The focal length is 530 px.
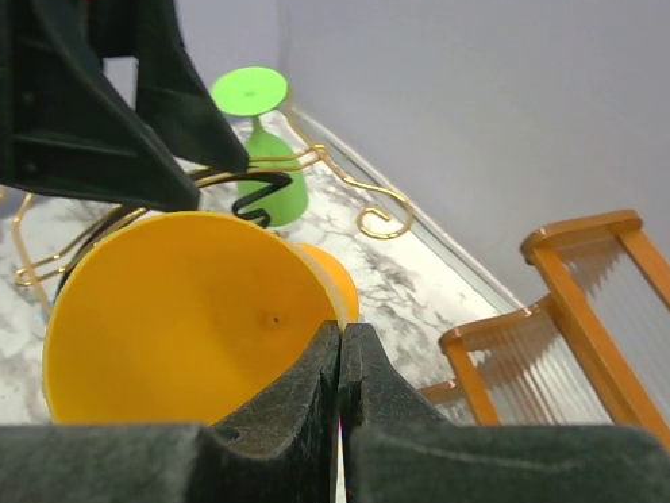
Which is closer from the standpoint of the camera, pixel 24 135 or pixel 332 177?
pixel 24 135

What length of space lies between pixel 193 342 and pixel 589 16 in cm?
48.3

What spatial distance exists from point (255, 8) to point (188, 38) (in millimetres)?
122

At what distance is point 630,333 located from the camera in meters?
0.389

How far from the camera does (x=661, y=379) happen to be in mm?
361

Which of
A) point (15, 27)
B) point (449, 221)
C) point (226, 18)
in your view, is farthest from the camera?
point (226, 18)

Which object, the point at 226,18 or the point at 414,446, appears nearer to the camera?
the point at 414,446

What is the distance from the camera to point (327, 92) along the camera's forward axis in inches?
35.05

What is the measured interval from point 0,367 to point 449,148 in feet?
2.013

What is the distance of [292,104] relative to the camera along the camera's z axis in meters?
0.983

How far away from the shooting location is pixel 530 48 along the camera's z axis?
0.551 metres

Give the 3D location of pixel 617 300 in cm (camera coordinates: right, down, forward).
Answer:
(22.8, 3.9, 41.1)

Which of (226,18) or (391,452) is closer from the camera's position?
(391,452)

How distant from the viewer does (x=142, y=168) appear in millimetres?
248

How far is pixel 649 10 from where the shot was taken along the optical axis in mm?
442

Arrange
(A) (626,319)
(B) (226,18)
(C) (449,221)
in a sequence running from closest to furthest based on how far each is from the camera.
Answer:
(A) (626,319)
(C) (449,221)
(B) (226,18)

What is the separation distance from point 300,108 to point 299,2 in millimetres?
189

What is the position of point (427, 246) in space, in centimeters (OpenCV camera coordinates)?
(13.8, -0.7, 78.3)

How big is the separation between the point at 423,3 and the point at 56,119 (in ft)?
1.707

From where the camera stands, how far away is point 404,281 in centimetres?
74.0

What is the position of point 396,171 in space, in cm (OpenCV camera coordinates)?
(9.8, -12.6, 83.7)

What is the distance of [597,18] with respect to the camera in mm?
479

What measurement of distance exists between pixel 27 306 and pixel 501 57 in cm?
64.5
